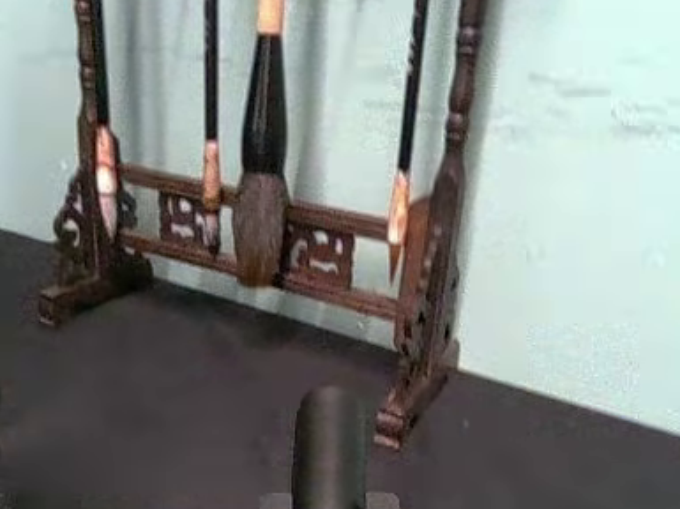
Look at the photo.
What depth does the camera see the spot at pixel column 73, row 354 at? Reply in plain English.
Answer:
It's 430 mm away.
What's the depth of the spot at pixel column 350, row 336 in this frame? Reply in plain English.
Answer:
I'd say 474 mm.
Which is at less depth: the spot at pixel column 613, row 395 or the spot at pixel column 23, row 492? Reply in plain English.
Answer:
Pretty sure it's the spot at pixel column 23, row 492.
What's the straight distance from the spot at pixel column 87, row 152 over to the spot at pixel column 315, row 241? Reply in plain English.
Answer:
Around 172 mm.
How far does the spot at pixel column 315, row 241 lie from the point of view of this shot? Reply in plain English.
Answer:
I'd say 407 mm.
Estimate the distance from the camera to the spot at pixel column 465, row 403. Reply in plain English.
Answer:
About 406 mm from the camera.
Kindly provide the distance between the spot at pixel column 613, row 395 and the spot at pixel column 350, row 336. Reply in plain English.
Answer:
~167 mm
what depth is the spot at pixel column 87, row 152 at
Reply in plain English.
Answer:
About 456 mm from the camera.
